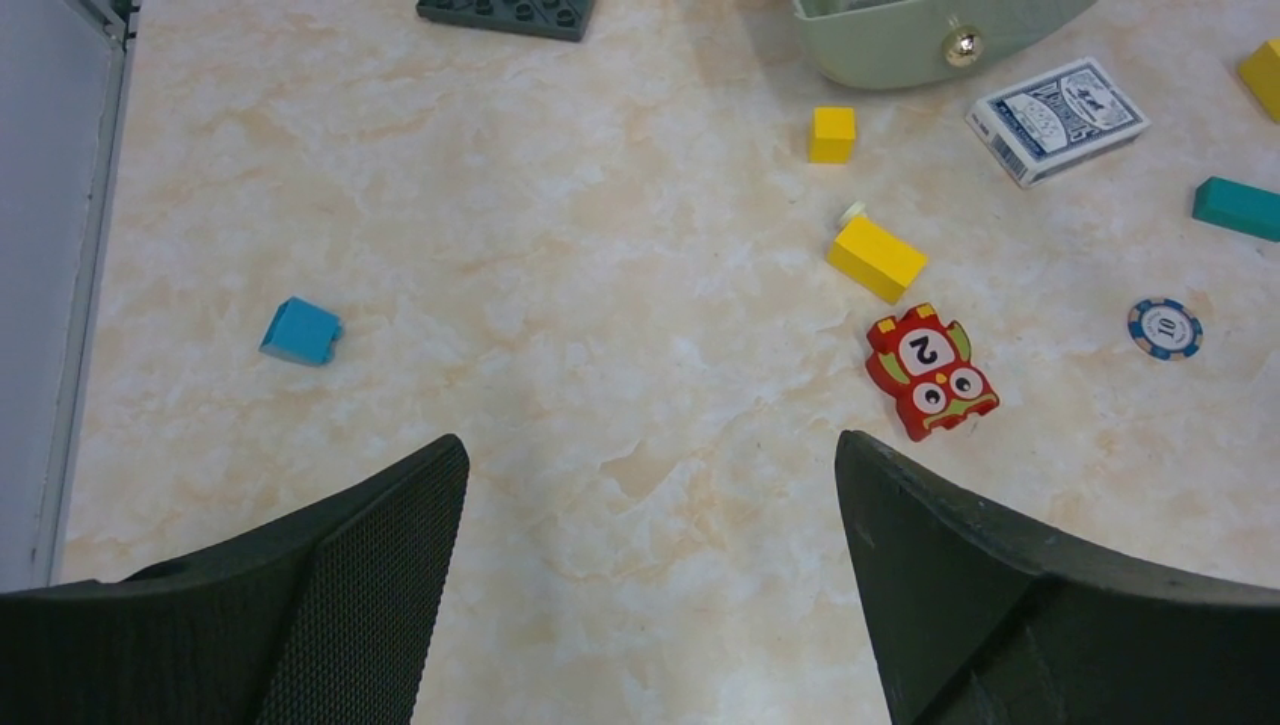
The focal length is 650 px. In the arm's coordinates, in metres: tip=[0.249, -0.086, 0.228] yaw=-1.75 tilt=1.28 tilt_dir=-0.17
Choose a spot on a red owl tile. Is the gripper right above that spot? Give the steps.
Red owl tile: pixel (921, 370)
Spot straight below the gripper: (668, 560)
Offset right in the picture ≈ 0.142 m
Offset up in the picture ≈ 0.098 m
Picture right, in the arm's axes = (cos(yaw), sin(yaw)) = (cos(-1.75), sin(-1.75)) = (-0.178, -0.984)
Picture up, in the arm's axes = (-sin(yaw), cos(yaw)) = (0.984, -0.178)
Move = offset right × picture right + offset up × picture up = 0.142 × (-0.178, -0.984) + 0.098 × (0.984, -0.178) = (0.071, -0.157) m
New position = tip + move = (0.249, -0.086) + (0.071, -0.157) = (0.320, -0.243) m
Length of the move = √(0.071² + (-0.157)²) = 0.172 m
Lined up (within 0.02 m)? 0.172 ≥ 0.02, so no
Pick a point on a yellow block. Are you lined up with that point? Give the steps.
Yellow block: pixel (868, 256)
Spot straight below the gripper: (668, 560)
Offset right in the picture ≈ 0.120 m
Offset up in the picture ≈ 0.167 m
Picture right, in the arm's axes = (cos(yaw), sin(yaw)) = (cos(-1.75), sin(-1.75)) = (-0.178, -0.984)
Picture up, in the arm's axes = (-sin(yaw), cos(yaw)) = (0.984, -0.178)
Move = offset right × picture right + offset up × picture up = 0.120 × (-0.178, -0.984) + 0.167 × (0.984, -0.178) = (0.143, -0.148) m
New position = tip + move = (0.249, -0.086) + (0.143, -0.148) = (0.392, -0.234) m
Length of the move = √(0.143² + (-0.148)²) = 0.206 m
Lined up (within 0.02 m)? 0.206 ≥ 0.02, so no
